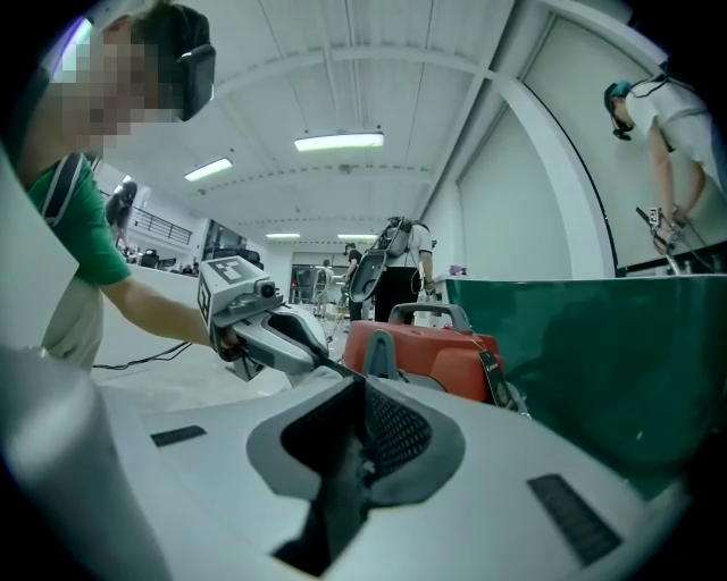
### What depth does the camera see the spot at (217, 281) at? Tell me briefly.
It's 0.5 ft away.

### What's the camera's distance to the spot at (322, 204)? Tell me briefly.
13.1 ft, roughly.

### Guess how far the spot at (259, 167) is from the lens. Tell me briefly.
The depth is 8.3 ft.

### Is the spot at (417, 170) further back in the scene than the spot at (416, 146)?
Yes.

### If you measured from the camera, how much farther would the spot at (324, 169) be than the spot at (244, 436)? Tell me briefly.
About 8.9 ft.

